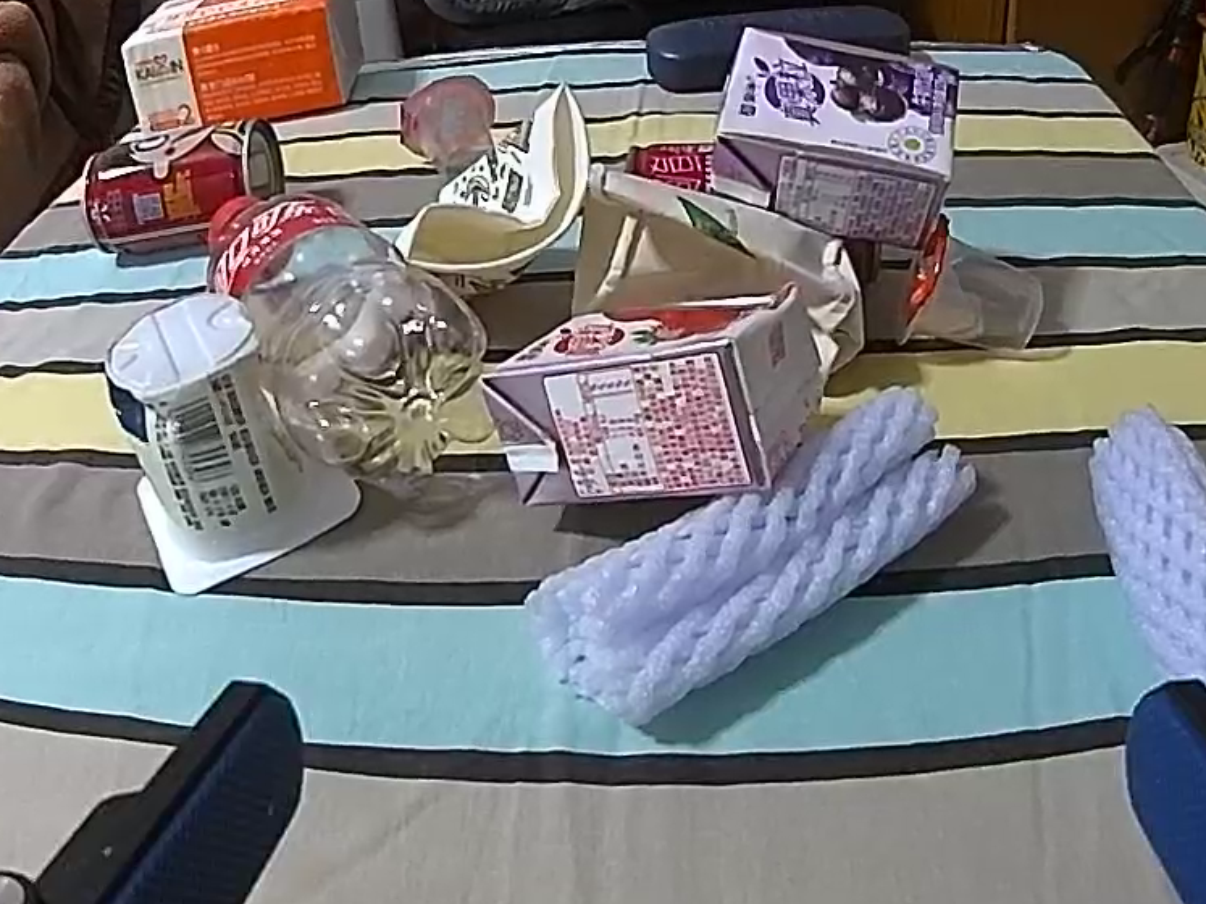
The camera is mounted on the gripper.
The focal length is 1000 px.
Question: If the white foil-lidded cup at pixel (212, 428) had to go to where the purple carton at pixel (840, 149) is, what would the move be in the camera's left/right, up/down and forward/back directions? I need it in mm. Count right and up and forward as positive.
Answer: 159, 78, 52

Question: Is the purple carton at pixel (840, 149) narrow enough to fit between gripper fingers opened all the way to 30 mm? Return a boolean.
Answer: false

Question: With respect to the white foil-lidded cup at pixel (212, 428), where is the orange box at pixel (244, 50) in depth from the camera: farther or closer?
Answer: farther

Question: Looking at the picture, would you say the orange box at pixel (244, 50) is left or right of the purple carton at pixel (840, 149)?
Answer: left

